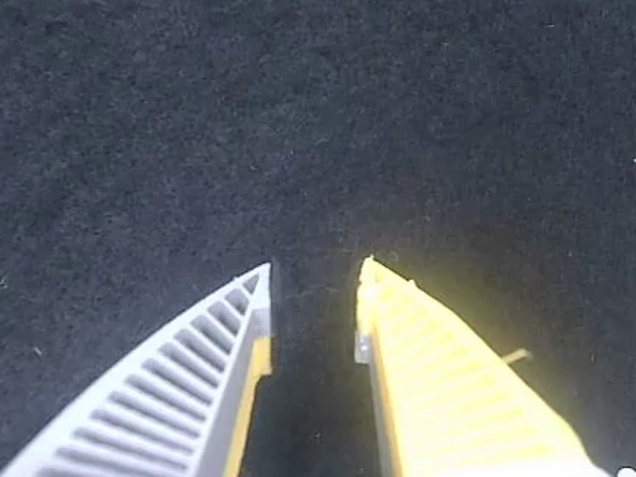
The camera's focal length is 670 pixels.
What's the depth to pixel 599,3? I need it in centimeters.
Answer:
21.3 centimeters
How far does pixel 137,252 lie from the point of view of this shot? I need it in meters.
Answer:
0.166 meters
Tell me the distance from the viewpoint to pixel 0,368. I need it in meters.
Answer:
0.156 meters
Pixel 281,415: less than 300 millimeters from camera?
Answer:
yep
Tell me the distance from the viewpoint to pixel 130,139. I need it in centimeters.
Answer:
16.7 centimeters
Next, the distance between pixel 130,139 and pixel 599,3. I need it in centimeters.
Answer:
15.6 centimeters
